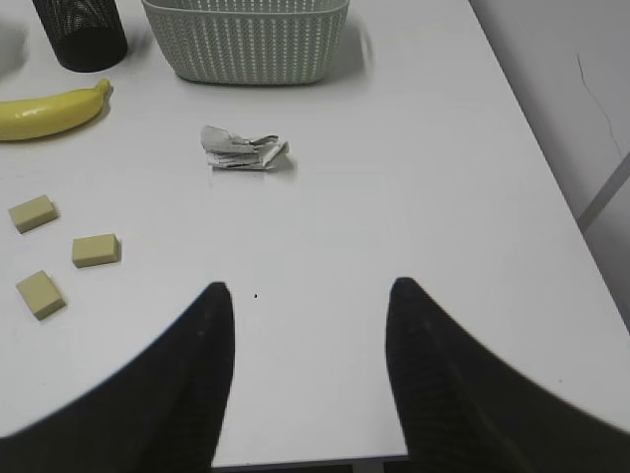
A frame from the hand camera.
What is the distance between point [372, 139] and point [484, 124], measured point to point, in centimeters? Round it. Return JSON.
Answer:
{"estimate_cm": 11}
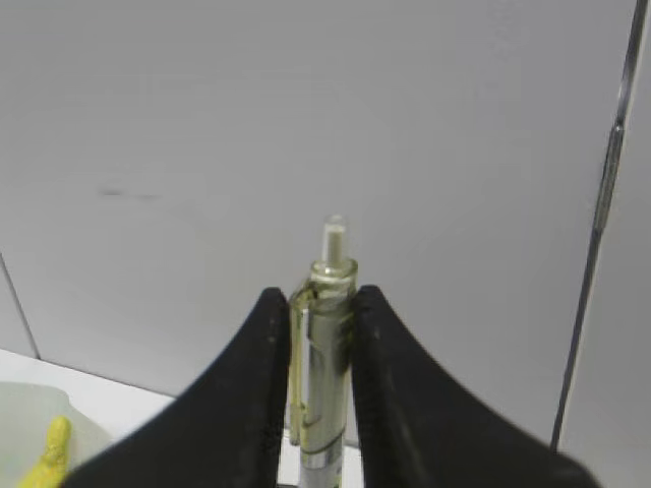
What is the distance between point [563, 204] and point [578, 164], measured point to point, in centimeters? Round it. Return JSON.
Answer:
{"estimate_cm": 2}
